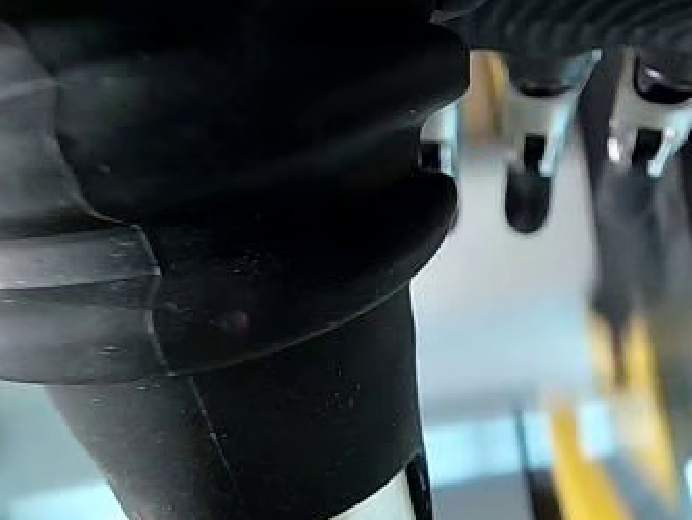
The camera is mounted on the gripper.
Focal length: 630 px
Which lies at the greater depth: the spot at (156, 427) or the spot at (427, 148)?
spot at (427, 148)

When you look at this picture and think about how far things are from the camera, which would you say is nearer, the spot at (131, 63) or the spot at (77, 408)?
spot at (131, 63)

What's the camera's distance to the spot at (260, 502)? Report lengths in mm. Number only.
80

